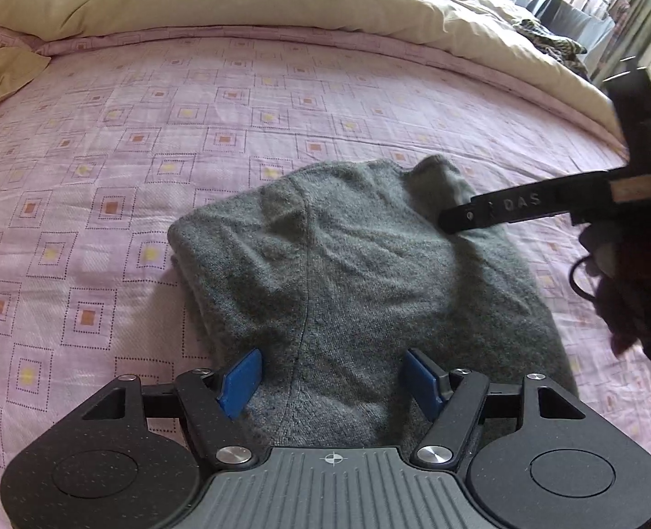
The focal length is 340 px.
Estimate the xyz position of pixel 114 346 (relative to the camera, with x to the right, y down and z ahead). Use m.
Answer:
(-0.113, 0.042, 0.153)

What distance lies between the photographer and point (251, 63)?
363 millimetres

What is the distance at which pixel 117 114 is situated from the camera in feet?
0.86

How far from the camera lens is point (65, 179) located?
0.673 feet

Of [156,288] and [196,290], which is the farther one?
[156,288]

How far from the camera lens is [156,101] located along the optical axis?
0.929 feet

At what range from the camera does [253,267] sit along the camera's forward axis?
0.532 ft

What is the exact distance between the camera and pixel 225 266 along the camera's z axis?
16.1 cm

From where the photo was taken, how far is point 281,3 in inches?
15.32

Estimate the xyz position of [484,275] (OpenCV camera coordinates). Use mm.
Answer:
(97, 6, 193)

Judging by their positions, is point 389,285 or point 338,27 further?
point 338,27

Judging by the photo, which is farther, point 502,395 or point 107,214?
point 107,214

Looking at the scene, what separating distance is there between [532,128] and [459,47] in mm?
196

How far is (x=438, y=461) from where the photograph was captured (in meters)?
0.06

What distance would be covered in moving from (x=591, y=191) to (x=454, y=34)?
19.39 inches

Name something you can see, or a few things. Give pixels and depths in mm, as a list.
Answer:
- cream duvet [255, 4]: 380 mm

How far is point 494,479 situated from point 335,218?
0.16 m

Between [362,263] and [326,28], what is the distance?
451mm
